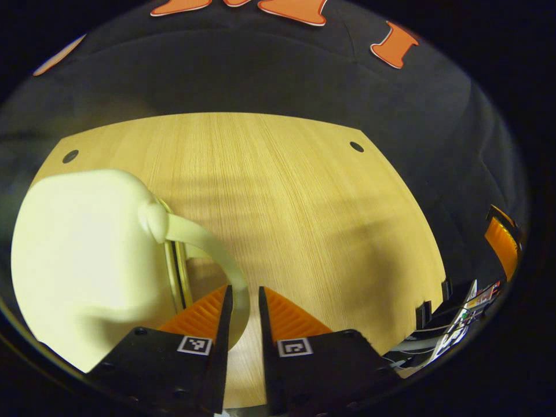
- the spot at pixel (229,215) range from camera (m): 0.32
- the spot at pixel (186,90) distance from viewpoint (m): 0.37
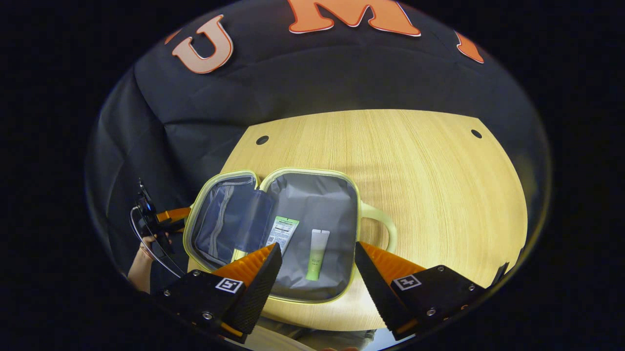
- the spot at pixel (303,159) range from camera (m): 0.46
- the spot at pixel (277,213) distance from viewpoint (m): 0.36
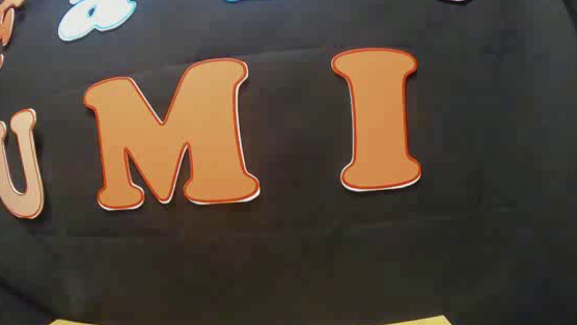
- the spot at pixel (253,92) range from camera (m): 0.60
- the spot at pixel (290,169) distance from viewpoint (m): 0.62
